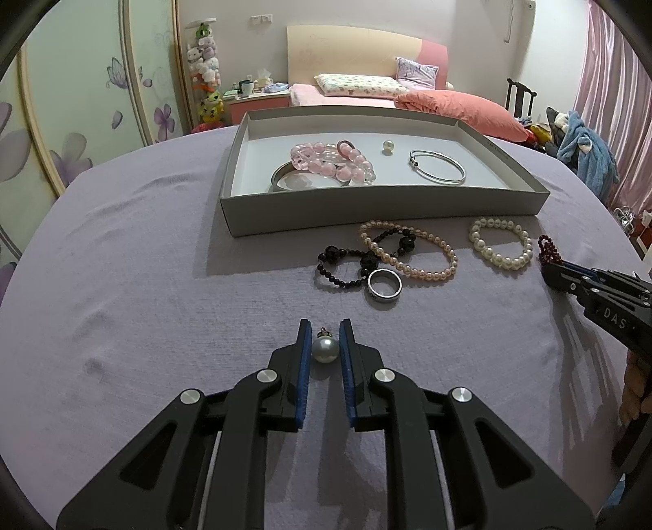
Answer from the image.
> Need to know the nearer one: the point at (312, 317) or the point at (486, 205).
The point at (312, 317).
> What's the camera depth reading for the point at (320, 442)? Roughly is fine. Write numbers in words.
Nine centimetres.
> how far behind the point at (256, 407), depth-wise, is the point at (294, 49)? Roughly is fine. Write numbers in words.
One hundred thirty-seven centimetres.
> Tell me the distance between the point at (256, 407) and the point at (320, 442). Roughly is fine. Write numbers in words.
Six centimetres.
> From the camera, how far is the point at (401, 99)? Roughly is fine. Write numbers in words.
One hundred twenty-five centimetres.
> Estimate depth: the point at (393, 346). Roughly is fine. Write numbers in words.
Thirteen centimetres.
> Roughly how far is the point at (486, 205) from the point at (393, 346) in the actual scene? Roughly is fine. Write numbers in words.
Sixteen centimetres.
